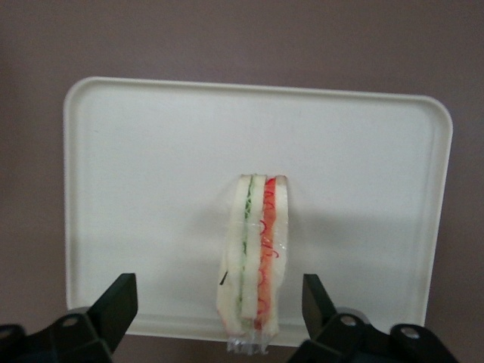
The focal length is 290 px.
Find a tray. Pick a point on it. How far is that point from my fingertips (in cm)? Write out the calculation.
Where the fingertips would meet: pixel (222, 279), depth ≈ 16.3 cm
Tray: pixel (144, 151), depth ≈ 29.9 cm
Ahead = object depth - fingertip depth = 29.9 - 16.3 = 13.6 cm
Right of the fingertips ≈ -8.9 cm
Down from the fingertips ≈ -8.7 cm
Straight-line distance = √(ahead² + right² + down²) = √(13.6² + (-8.9)² + (-8.7)²) = 18.4 cm
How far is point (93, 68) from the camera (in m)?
0.293
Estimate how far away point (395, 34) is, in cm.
28.0
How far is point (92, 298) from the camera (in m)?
0.320
